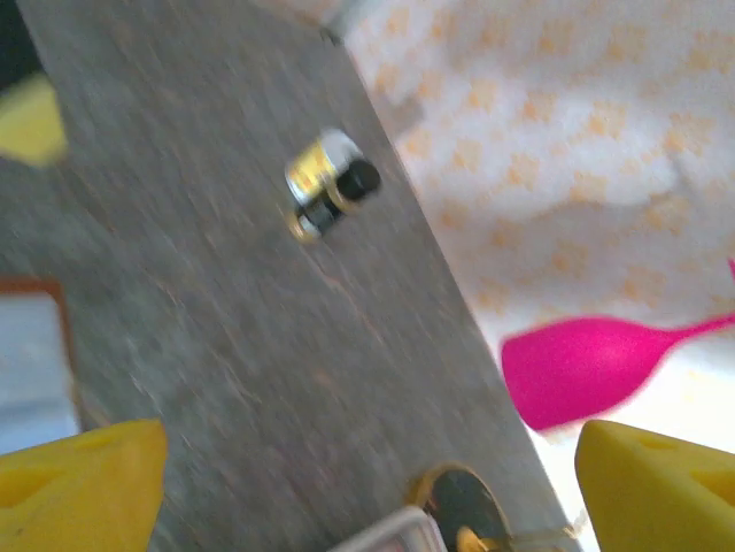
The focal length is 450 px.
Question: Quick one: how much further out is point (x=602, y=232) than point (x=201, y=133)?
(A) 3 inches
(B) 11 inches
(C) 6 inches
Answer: (C) 6 inches

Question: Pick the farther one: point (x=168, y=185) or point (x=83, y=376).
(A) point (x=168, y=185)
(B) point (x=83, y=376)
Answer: (A) point (x=168, y=185)

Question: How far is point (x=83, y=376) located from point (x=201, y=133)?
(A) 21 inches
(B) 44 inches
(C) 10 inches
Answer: (C) 10 inches

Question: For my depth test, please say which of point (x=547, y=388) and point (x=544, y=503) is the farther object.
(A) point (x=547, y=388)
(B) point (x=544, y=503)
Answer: (B) point (x=544, y=503)

